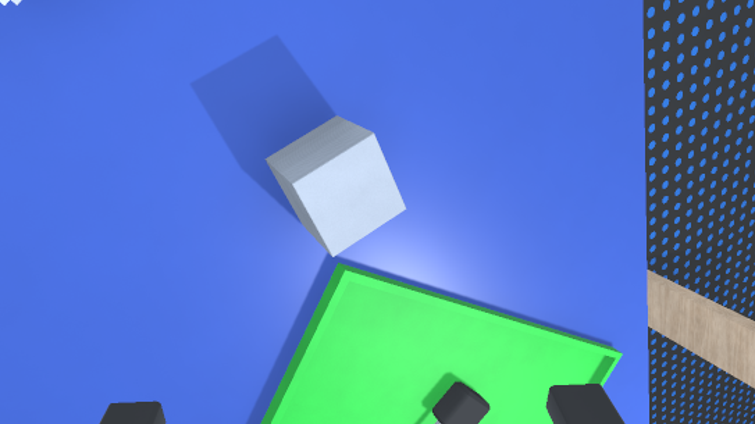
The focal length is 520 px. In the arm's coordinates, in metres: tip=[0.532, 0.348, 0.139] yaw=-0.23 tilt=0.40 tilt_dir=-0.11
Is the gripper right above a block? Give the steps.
Block: pixel (337, 182)
Where the gripper would land: (205, 172)
Gap right in the picture ≈ 0.053 m
Gap up in the picture ≈ -0.001 m
Picture right, in the arm's axes = (cos(yaw), sin(yaw)) = (cos(-0.23), sin(-0.23)) = (0.974, -0.228)
Picture up, in the arm's axes = (-sin(yaw), cos(yaw)) = (0.228, 0.974)
Move = gap right × picture right + gap up × picture up = 0.053 × (0.974, -0.228) + (-0.001) × (0.228, 0.974) = (0.051, -0.013) m
Goal = tip + move = (0.532, 0.348) + (0.051, -0.013) = (0.583, 0.335) m
Length of the move = √(0.051² + (-0.013)²) = 0.053 m
Lined up (within 0.02 m)? 0.053 ≥ 0.02, so no
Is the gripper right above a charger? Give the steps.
Charger: pixel (458, 412)
Where the gripper would land: (205, 172)
Gap right in the picture ≈ 0.149 m
Gap up in the picture ≈ -0.202 m
Picture right, in the arm's axes = (cos(yaw), sin(yaw)) = (cos(-0.23), sin(-0.23)) = (0.974, -0.228)
Picture up, in the arm's axes = (-sin(yaw), cos(yaw)) = (0.228, 0.974)
Move = gap right × picture right + gap up × picture up = 0.149 × (0.974, -0.228) + (-0.202) × (0.228, 0.974) = (0.099, -0.231) m
Goal = tip + move = (0.532, 0.348) + (0.099, -0.231) = (0.631, 0.117) m
Length of the move = √(0.099² + (-0.231)²) = 0.251 m
Lined up (within 0.02 m)? 0.251 ≥ 0.02, so no
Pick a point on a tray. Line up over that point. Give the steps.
Tray: pixel (378, 417)
Where the gripper would land: (205, 172)
Gap right in the picture ≈ 0.094 m
Gap up in the picture ≈ -0.200 m
Picture right, in the arm's axes = (cos(yaw), sin(yaw)) = (cos(-0.23), sin(-0.23)) = (0.974, -0.228)
Picture up, in the arm's axes = (-sin(yaw), cos(yaw)) = (0.228, 0.974)
Move = gap right × picture right + gap up × picture up = 0.094 × (0.974, -0.228) + (-0.200) × (0.228, 0.974) = (0.046, -0.216) m
Goal = tip + move = (0.532, 0.348) + (0.046, -0.216) = (0.578, 0.132) m
Length of the move = √(0.046² + (-0.216)²) = 0.221 m
Lined up to begin with (within 0.02 m)? 0.221 ≥ 0.02, so no
